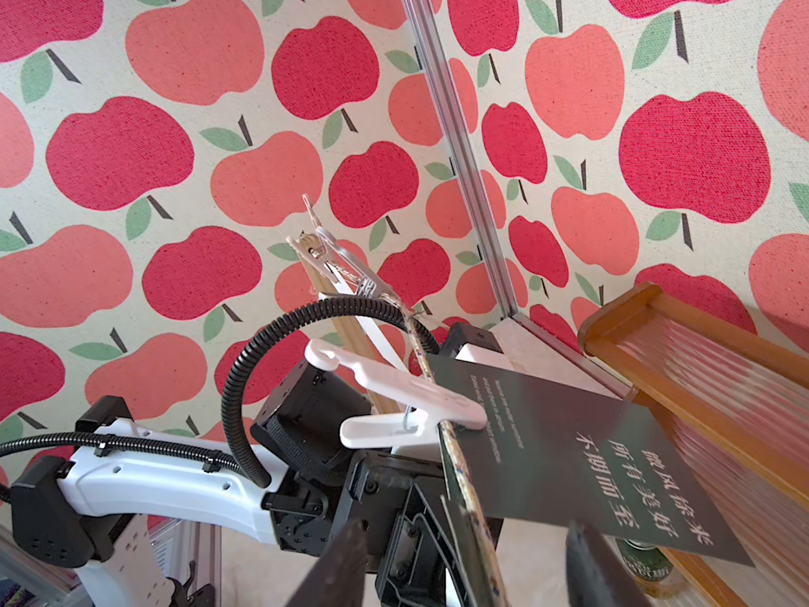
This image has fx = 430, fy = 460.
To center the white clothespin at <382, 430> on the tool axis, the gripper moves 4.1 centimetres left and 6.5 centimetres down.
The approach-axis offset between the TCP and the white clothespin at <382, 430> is 10.4 centimetres.
